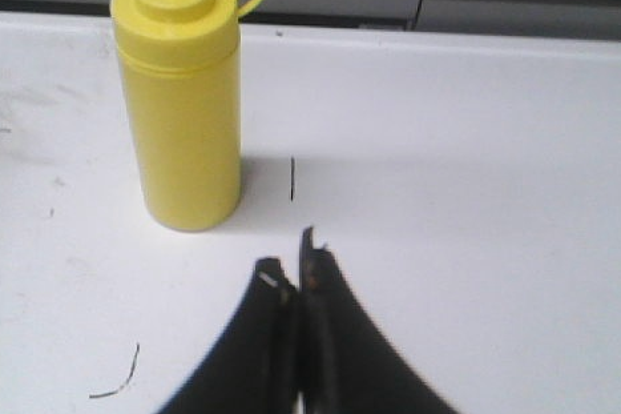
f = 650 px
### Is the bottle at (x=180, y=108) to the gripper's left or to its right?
left

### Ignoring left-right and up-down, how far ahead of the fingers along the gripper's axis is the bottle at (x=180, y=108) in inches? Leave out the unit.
8.2

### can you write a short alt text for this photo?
a yellow squeeze bottle stands on a marked white surface, with a dark gripper in front.

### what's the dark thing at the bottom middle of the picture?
it looks like the blurry tips of the gripper's own fingers.

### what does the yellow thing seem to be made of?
it looks like it's made of plastic.

